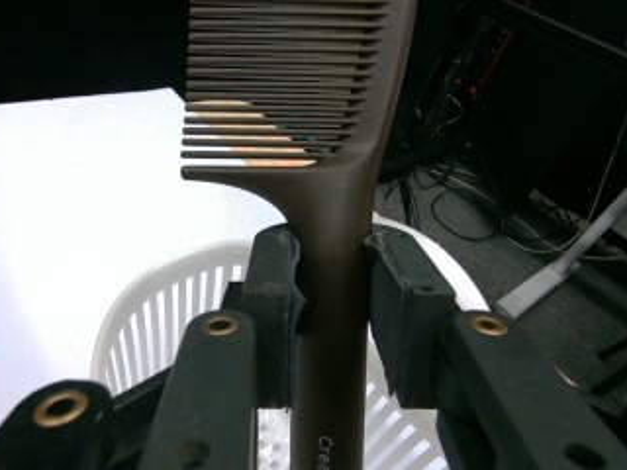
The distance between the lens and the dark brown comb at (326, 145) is 0.084 meters.
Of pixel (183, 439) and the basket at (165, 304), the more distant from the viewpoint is the basket at (165, 304).
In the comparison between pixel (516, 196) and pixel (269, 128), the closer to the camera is pixel (269, 128).
